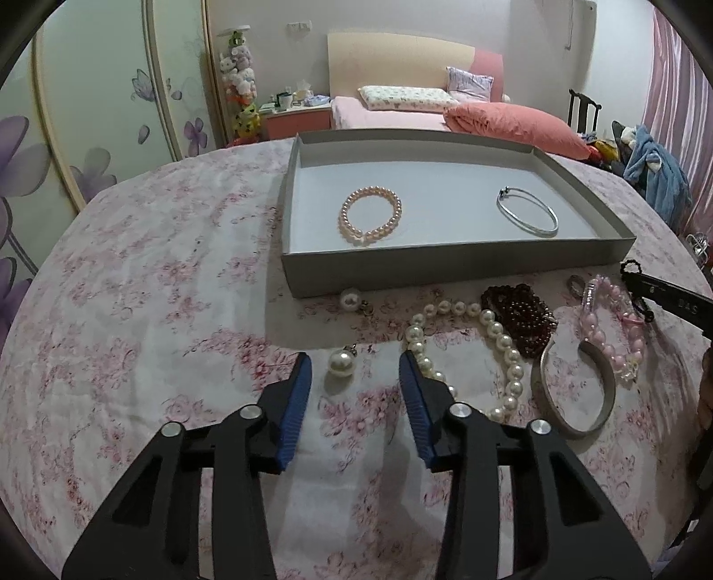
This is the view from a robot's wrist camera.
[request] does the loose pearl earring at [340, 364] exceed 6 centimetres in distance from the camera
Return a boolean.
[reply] true
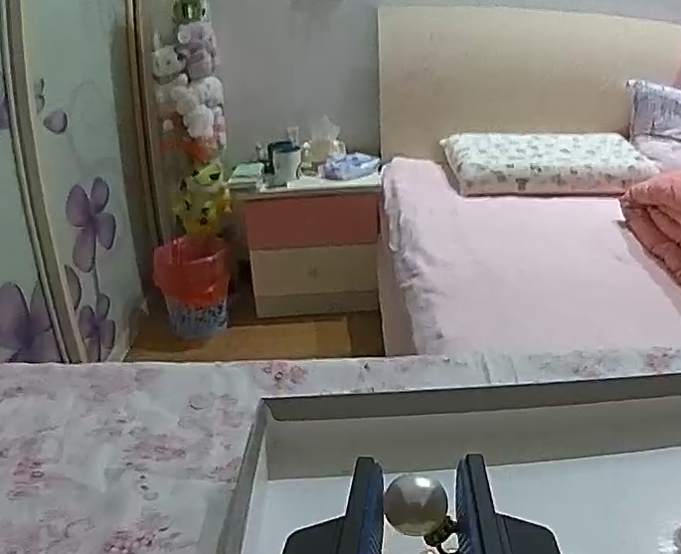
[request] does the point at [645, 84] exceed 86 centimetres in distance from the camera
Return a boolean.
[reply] true
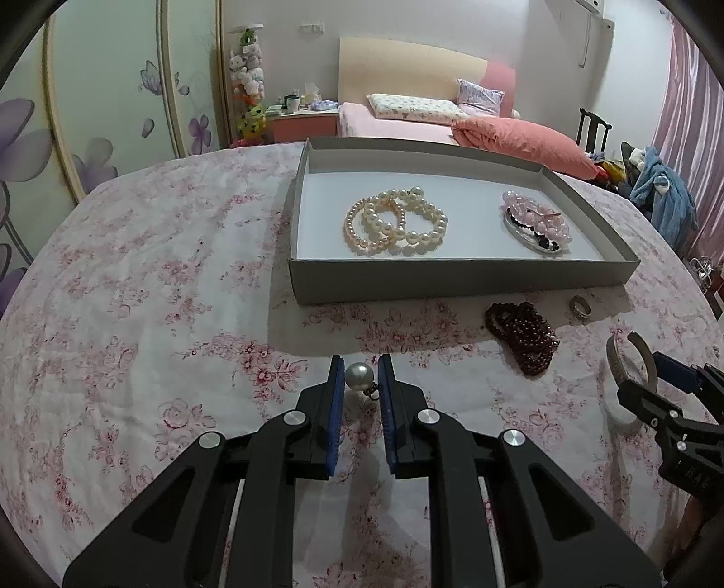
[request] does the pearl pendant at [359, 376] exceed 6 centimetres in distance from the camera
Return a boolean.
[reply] true
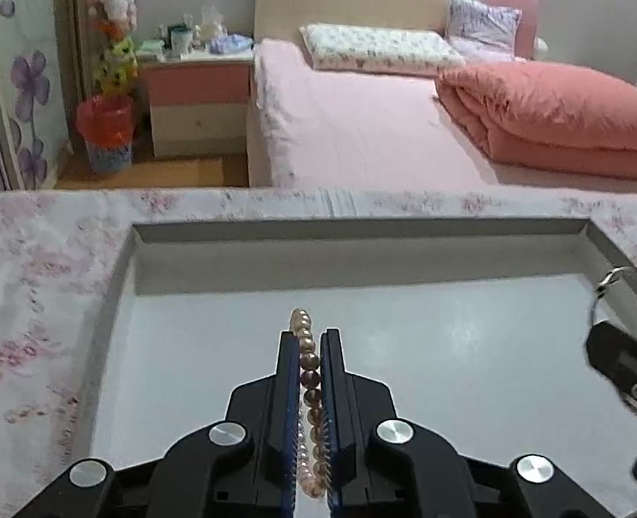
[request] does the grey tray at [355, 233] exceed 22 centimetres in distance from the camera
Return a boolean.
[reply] true
